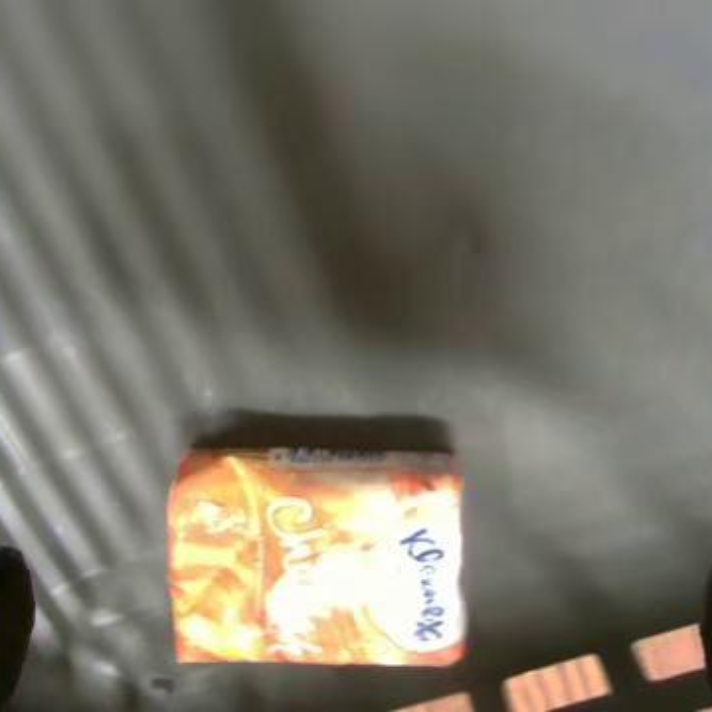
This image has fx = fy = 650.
the orange packet fingertip range: 6 cm
